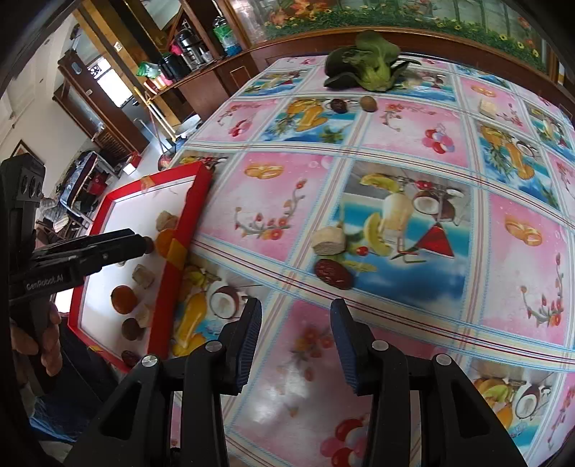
Q: Estimate the camera's range to the tray near column 187, row 230. A rough figure will do.
A: Approximately 221 millimetres.
Q: Say the depth of the loose date near column 331, row 274. A rough figure will do.
A: Estimated at 151 millimetres.
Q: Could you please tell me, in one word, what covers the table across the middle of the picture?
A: Tablecloth
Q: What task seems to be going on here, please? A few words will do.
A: Sorting small items into a tray
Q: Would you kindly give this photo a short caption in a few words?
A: Gripper above a colourful dining table
Q: Point column 278, row 282 is it farther from camera than the green leafy vegetable near column 362, row 68? Reply YES or NO.
A: NO.
